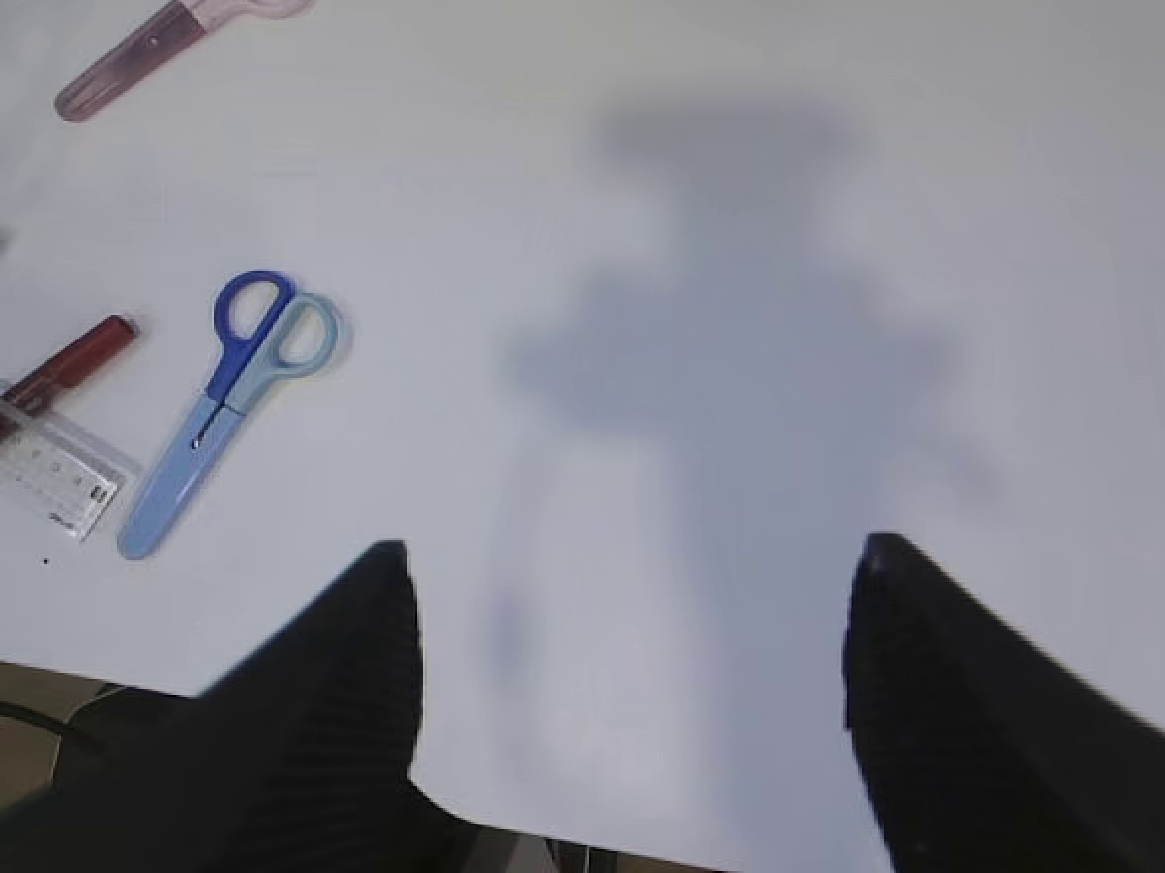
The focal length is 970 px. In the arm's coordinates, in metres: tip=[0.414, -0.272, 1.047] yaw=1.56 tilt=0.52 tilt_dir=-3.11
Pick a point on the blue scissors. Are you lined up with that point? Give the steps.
Blue scissors: at (252, 367)
Spot straight below the gripper: (630, 485)
Offset right in the image ~ -0.148 m
Offset up in the image ~ 0.048 m
Image right, in the arm's axes = (cos(yaw), sin(yaw)) = (cos(1.56), sin(1.56)) = (0.011, 1.000)
Image up, in the arm's axes = (-sin(yaw), cos(yaw)) = (-1.000, 0.011)
Move = offset right * image right + offset up * image up = -0.148 * (0.011, 1.000) + 0.048 * (-1.000, 0.011) = (-0.050, -0.147) m
Target = tip + move = (0.414, -0.272) + (-0.050, -0.147) = (0.364, -0.419) m
Distance to move = sqrt((-0.050)**2 + (-0.147)**2) = 0.155 m
Lined up (within 0.02 m)? 0.155 >= 0.02, so no
